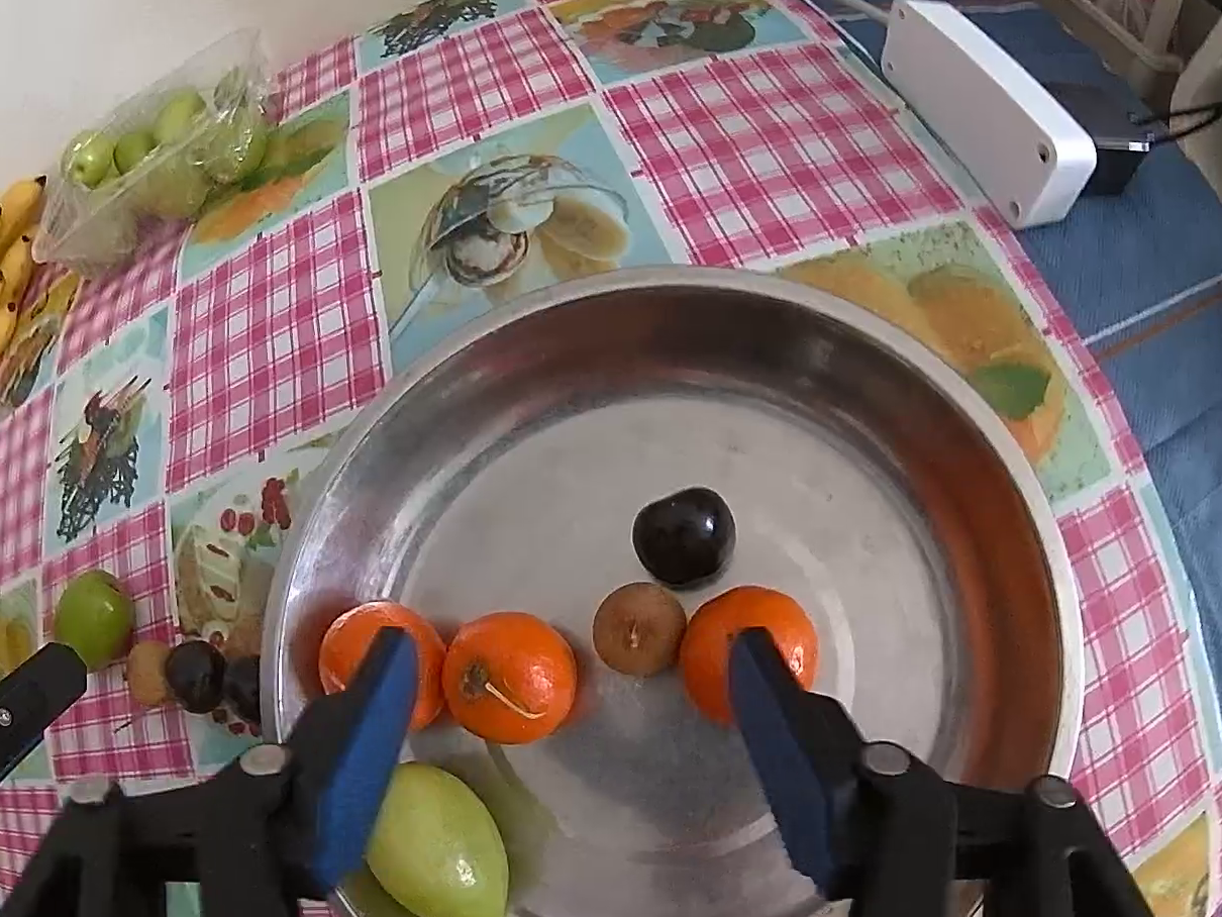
How far is the brown kiwi seen at x=641, y=617 from me, looking through this camera? Tell me briefly. Answer: The camera is separated from the brown kiwi seen at x=641, y=617 by 0.159 meters.
0.06 meters of clearance, enough for the brown kiwi seen at x=641, y=617? Answer: yes
